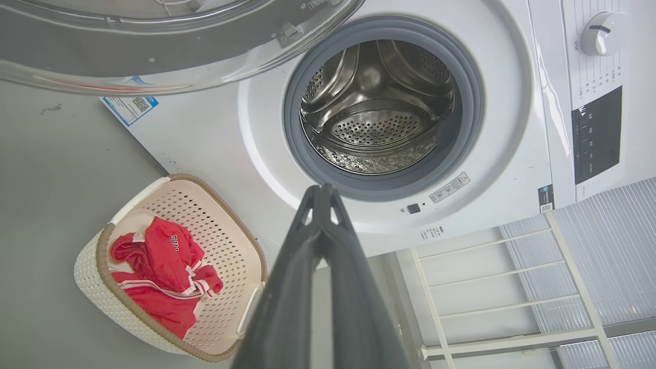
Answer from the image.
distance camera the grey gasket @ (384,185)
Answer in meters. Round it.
0.54 meters.

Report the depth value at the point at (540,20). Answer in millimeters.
321 millimeters.

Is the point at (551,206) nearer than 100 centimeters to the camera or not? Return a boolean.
True

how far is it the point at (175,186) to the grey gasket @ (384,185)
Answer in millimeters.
414 millimeters.

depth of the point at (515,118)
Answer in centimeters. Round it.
40 centimeters.

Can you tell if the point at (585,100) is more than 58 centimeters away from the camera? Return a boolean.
False

